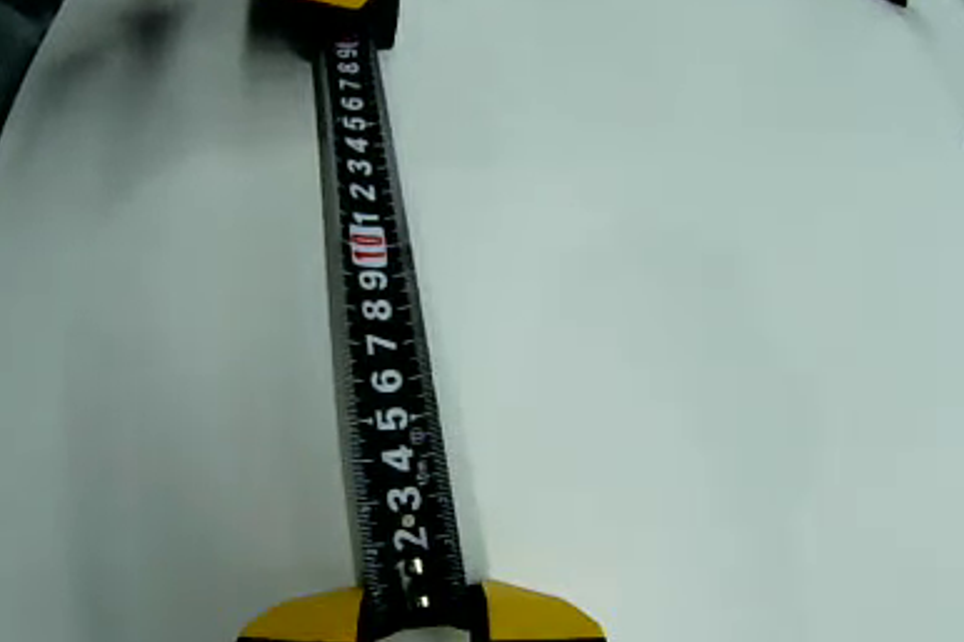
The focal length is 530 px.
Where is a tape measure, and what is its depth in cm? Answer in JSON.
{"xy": [398, 475], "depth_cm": 11.6}
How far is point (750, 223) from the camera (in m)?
0.165
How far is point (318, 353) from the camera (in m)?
0.152
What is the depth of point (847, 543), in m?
0.125
